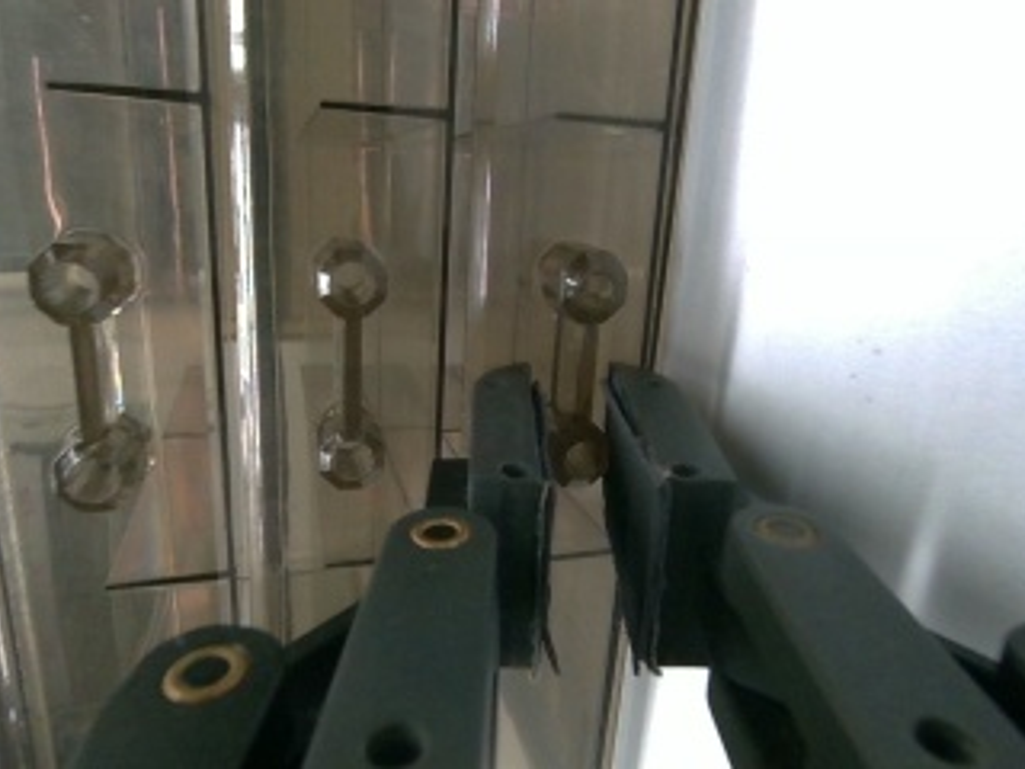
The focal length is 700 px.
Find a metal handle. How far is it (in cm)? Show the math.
Position in the image: (84, 270)
Edge pixels: (81, 231), (98, 509)
Apparent span = √((98 − 81)² + (509 − 231)²) = 279 px
Physical span ≈ 3.2 cm
Distance = focal length × physical span ÷ apparent span = 700 × 3.2 ÷ 279 = 8.0 cm
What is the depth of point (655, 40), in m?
0.093
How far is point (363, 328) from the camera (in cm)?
8.8
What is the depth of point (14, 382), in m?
0.087
